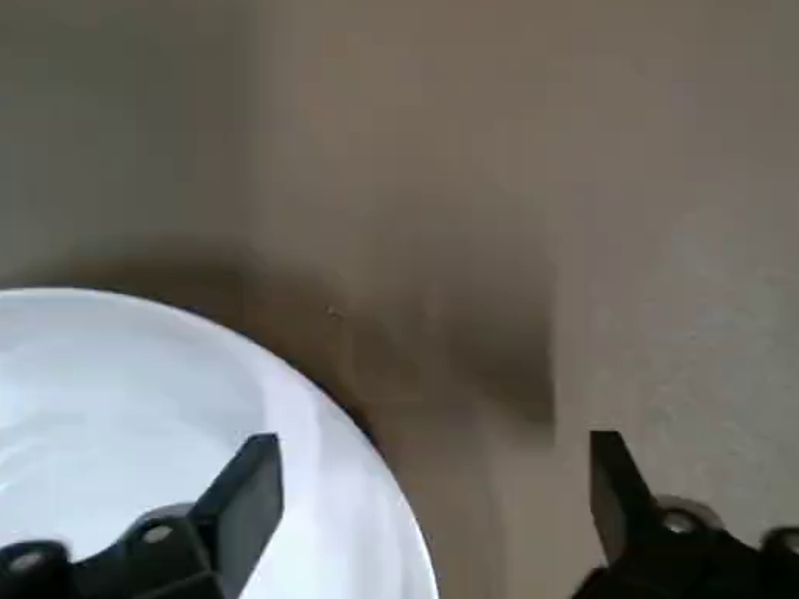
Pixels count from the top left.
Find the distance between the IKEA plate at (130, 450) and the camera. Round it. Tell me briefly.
About 16cm.
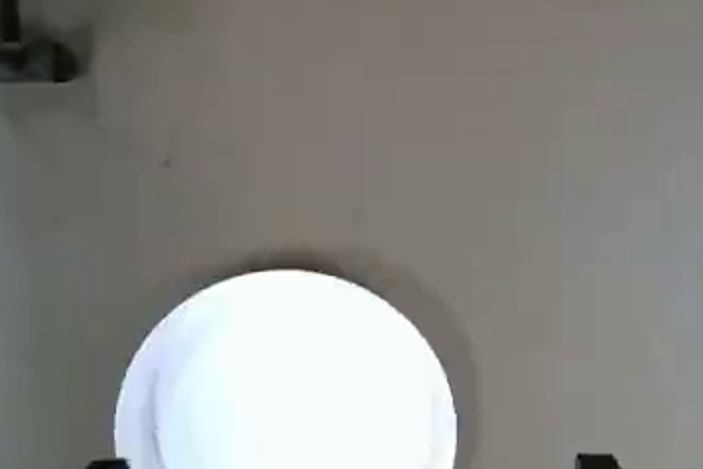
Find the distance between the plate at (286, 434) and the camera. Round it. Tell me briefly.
About 43cm.
